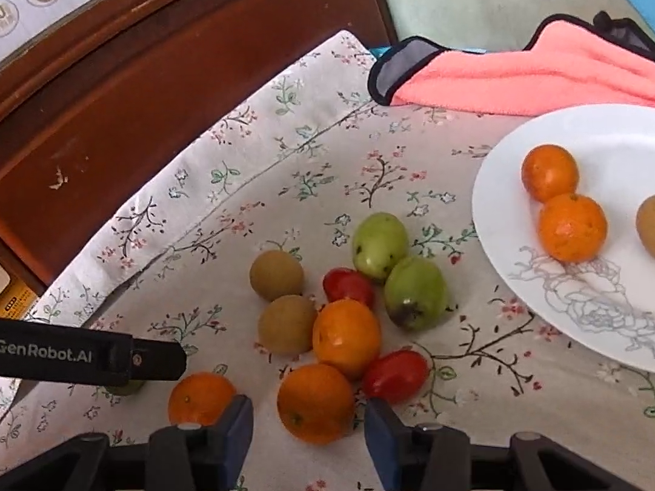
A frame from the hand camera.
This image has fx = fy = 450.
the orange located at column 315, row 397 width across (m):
0.030
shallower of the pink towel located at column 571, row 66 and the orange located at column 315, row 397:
orange
